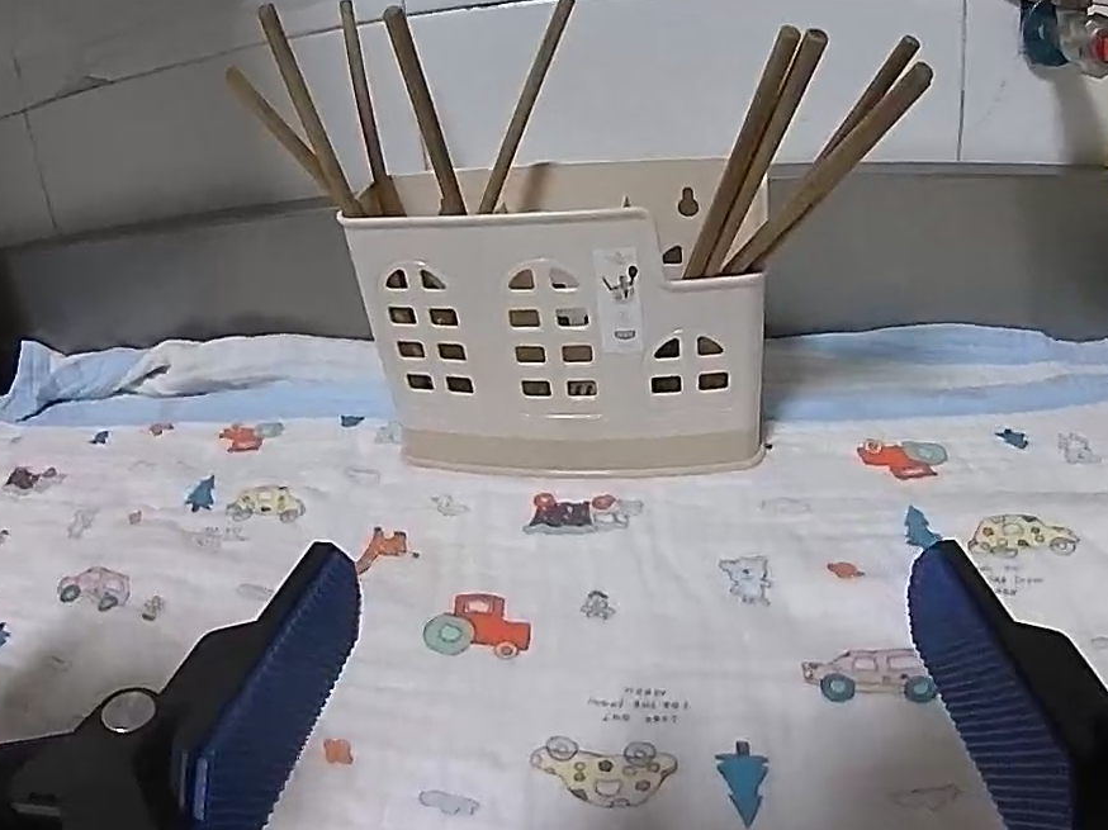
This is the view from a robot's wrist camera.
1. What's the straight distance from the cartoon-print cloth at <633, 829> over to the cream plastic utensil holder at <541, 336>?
21.3 cm.
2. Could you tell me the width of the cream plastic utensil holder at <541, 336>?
18.6 cm.
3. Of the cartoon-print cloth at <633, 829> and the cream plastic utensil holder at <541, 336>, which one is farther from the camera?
The cream plastic utensil holder.
